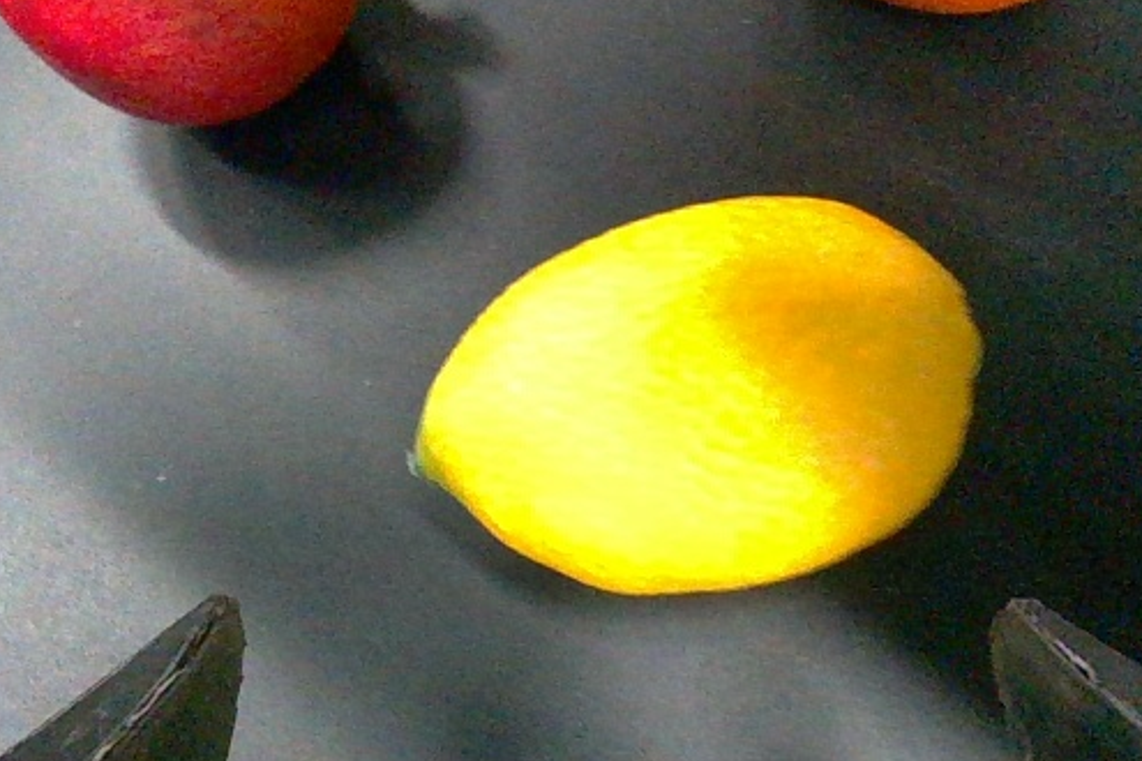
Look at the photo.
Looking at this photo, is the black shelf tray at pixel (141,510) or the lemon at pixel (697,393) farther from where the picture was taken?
The black shelf tray.

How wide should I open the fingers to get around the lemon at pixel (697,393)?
Approximately 5.4cm.

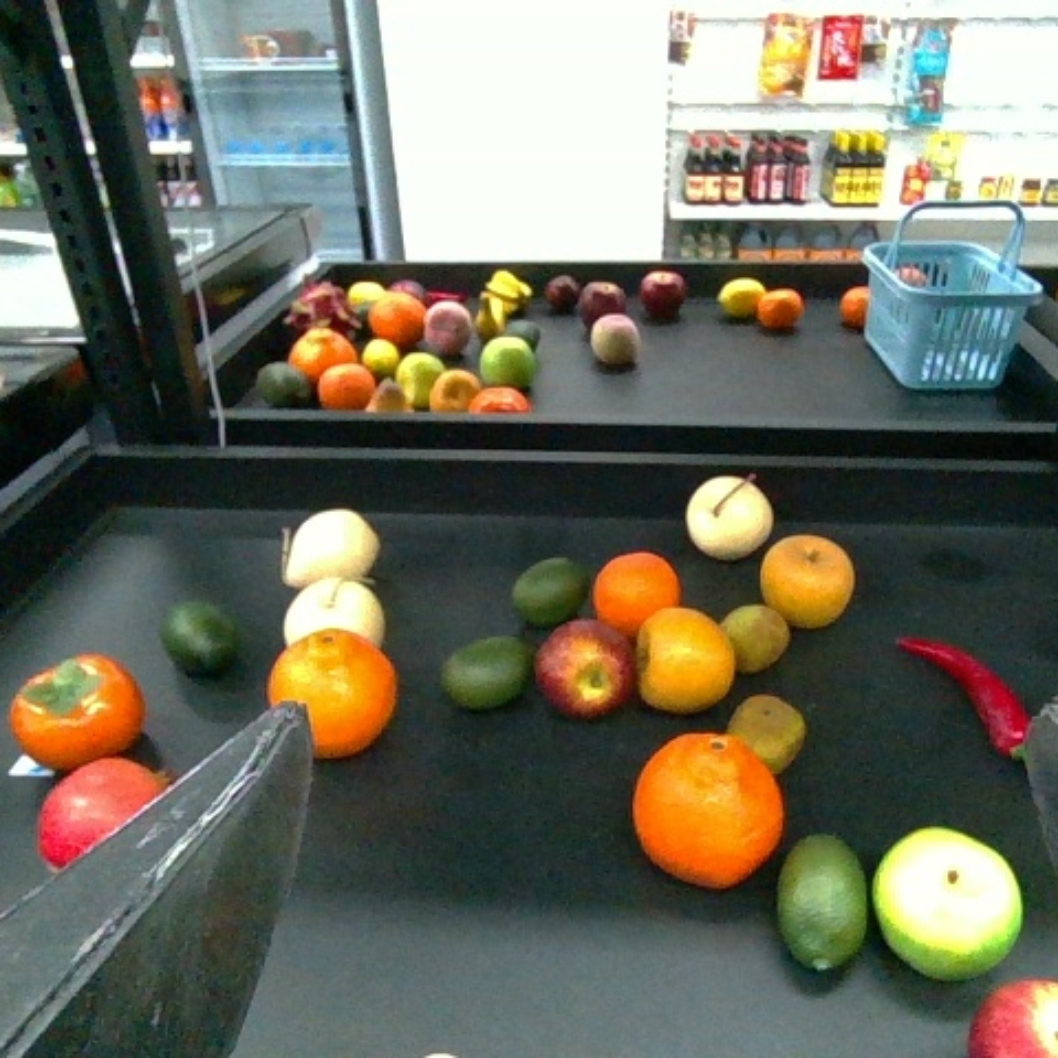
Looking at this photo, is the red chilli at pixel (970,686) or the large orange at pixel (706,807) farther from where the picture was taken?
The red chilli.

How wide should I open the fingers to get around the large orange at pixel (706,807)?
Approximately 9.5cm.

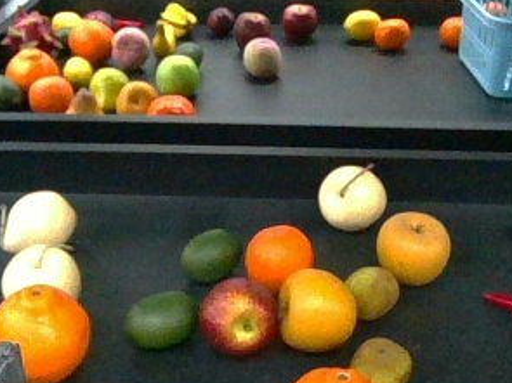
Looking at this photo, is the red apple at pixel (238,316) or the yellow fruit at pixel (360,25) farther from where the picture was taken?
The yellow fruit.

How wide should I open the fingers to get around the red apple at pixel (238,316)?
Approximately 7.6cm.

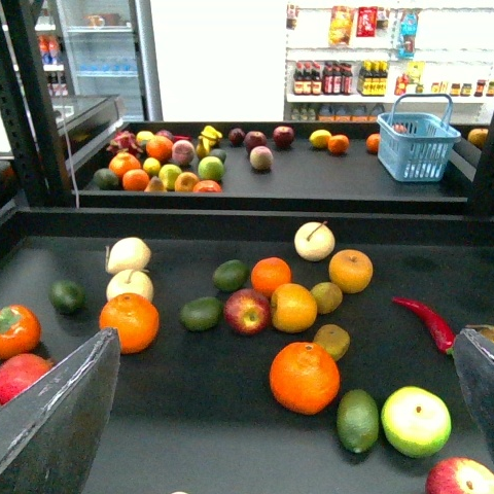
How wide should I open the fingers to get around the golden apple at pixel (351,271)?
Approximately 8.4cm.

